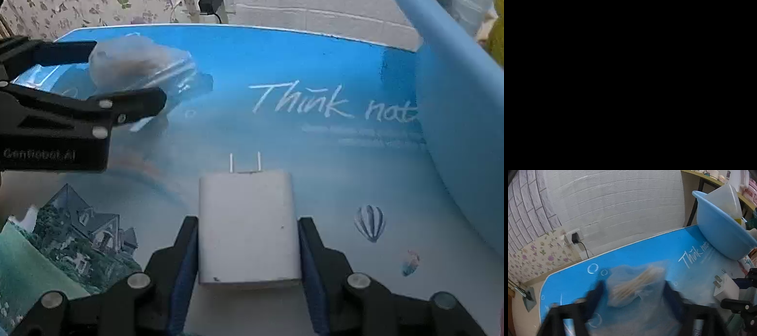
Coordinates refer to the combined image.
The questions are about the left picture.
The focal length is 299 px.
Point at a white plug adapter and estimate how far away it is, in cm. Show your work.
Position in the image: (248, 227)
Opposite edges: (199, 221), (297, 219)
Apparent span = √((297 - 199)² + (221 - 219)²) = 98 px
Actual span ≈ 3.7 cm
Depth = focal length × actual span / apparent span = 299 × 3.7 / 98 = 11.3 cm
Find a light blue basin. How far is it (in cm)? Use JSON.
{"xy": [495, 159], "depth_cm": 8.0}
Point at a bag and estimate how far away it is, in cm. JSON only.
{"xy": [136, 67], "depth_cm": 16.6}
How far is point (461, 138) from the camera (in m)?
0.098
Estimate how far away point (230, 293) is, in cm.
11.9
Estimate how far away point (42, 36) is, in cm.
109.1
